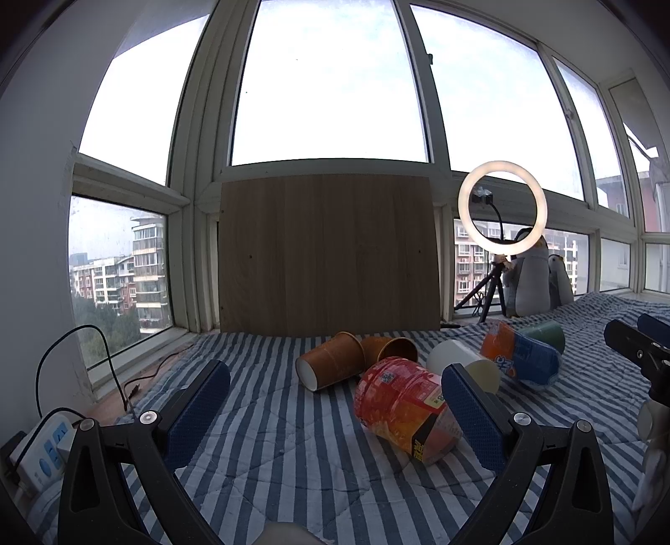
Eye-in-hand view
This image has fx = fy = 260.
Relative to the camera, the surface at (305, 120) sits at a depth of 64.3 centimetres.
The surface at (521, 330) lies at a distance from the surface at (305, 120) of about 74.9 centimetres.
Taking depth into account, the surface at (477, 188) and the surface at (410, 300) are 39.1 centimetres apart.
The surface at (477, 188) is at a depth of 62.9 centimetres.
